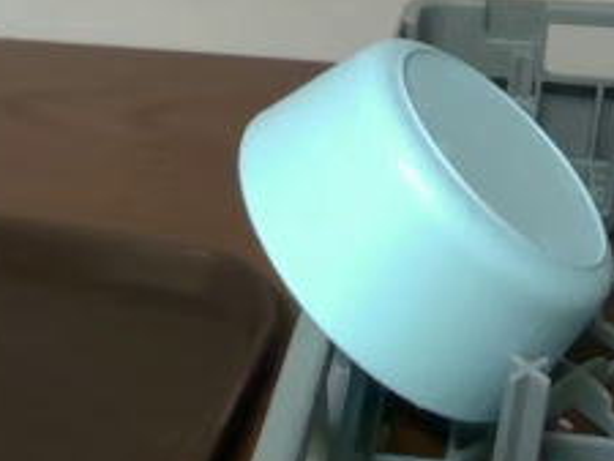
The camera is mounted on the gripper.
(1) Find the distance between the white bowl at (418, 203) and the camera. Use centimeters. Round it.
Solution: 22 centimeters
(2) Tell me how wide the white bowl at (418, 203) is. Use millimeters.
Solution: 101 millimeters
